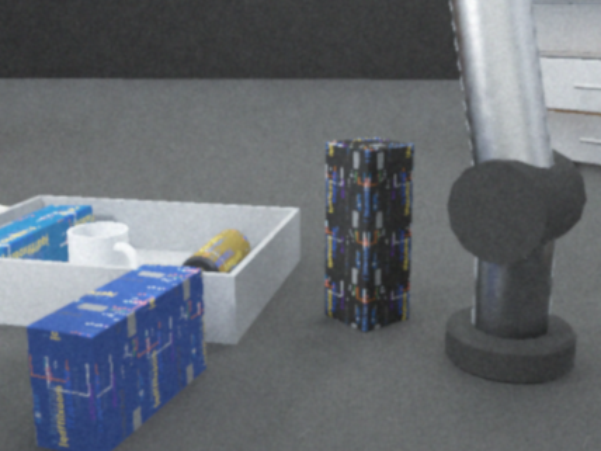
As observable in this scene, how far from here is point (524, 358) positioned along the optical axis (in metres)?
0.72

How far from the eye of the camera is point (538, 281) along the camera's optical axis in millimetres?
728

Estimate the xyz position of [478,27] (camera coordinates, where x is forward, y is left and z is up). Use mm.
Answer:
(692, -160, 178)

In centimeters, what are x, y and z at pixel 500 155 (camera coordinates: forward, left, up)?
(70.5, -18.3, 6.4)

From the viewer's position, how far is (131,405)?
0.64m

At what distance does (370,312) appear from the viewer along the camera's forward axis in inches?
33.25

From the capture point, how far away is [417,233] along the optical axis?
1.23m

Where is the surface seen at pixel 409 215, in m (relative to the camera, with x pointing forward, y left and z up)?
(0.852, -0.120, 0.011)

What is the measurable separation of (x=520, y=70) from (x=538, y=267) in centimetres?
18.2

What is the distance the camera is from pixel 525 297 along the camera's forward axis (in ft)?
2.39

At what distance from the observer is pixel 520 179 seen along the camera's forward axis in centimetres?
68.1

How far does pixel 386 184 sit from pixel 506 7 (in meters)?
0.22

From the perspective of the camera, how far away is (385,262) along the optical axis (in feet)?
2.77

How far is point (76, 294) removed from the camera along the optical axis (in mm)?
849
